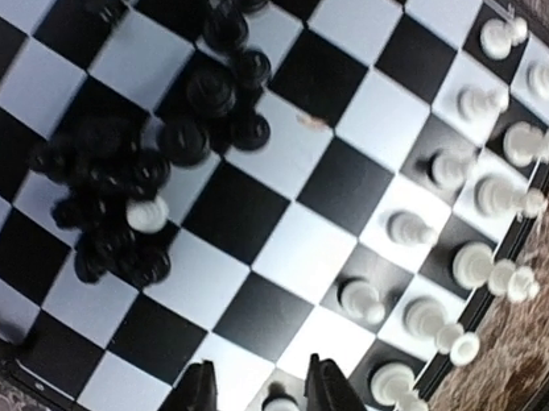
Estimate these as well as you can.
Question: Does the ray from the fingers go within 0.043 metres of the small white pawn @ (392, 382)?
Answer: no

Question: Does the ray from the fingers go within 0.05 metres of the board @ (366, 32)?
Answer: no

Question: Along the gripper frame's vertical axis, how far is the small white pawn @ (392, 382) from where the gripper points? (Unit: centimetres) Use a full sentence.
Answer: For the arm to point straight at the small white pawn @ (392, 382), its up/down shift in the end effector's frame is 7.4 centimetres down.

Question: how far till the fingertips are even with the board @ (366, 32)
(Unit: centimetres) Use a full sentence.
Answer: The fingertips would draw level with the board @ (366, 32) after a forward move of 12.1 centimetres.

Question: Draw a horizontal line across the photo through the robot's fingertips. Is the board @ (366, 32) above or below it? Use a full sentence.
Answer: In the photo, the board @ (366, 32) is above the robot's fingertips.

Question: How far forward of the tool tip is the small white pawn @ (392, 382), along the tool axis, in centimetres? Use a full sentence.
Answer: Moving straight along its axis, the tool tip reaches the level of the small white pawn @ (392, 382) after 4.8 centimetres.

